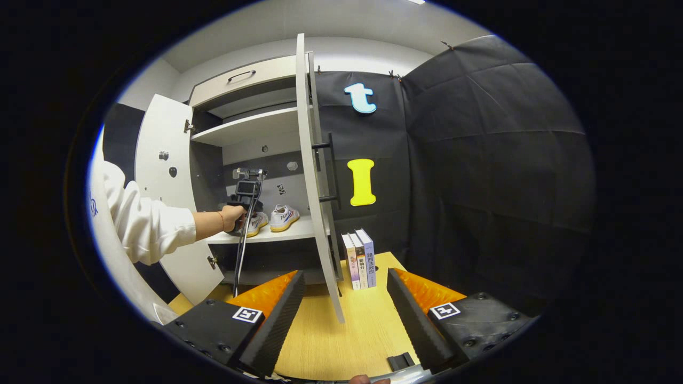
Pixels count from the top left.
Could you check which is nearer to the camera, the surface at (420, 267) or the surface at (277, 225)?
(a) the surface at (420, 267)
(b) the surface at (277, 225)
b
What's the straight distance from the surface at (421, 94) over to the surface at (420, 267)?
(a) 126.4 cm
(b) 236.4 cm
a
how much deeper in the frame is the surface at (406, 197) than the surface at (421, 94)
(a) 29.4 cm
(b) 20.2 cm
a
